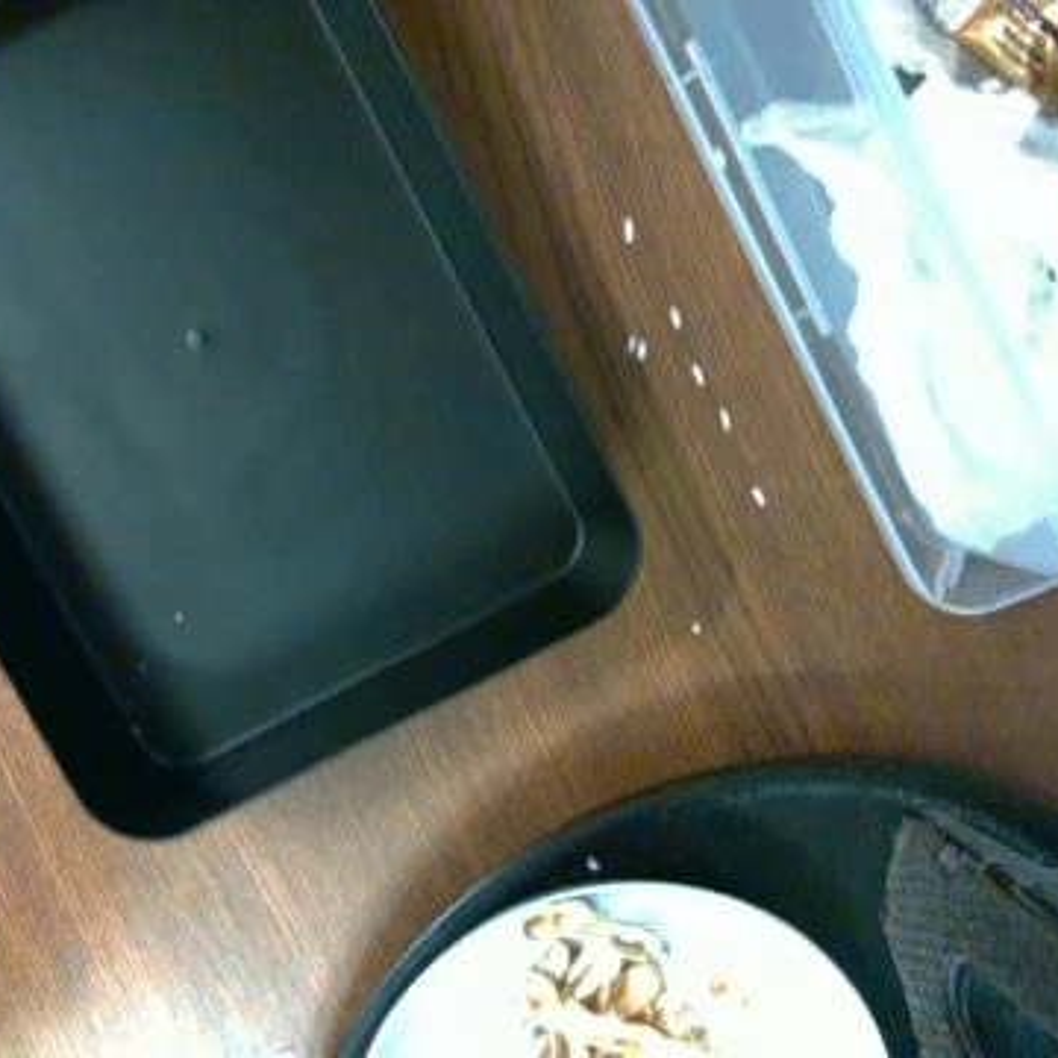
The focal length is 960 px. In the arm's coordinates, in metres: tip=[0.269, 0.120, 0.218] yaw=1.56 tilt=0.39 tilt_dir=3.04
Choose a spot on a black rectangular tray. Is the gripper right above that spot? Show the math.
Black rectangular tray: pixel (110, 210)
Where the gripper would land: (405, 586)
Offset right in the picture ~ -0.096 m
Offset up in the picture ~ 0.122 m
Picture right, in the arm's axes = (cos(yaw), sin(yaw)) = (cos(1.56), sin(1.56)) = (0.011, 1.000)
Picture up, in the arm's axes = (-sin(yaw), cos(yaw)) = (-1.000, 0.011)
Move = offset right * picture right + offset up * picture up = -0.096 * (0.011, 1.000) + 0.122 * (-1.000, 0.011) = (-0.123, -0.095) m
Target = tip + move = (0.269, 0.120) + (-0.123, -0.095) = (0.146, 0.025) m
Distance to move = sqrt((-0.123)**2 + (-0.095)**2) = 0.155 m
Lined up (within 0.02 m)? 0.155 >= 0.02, so no
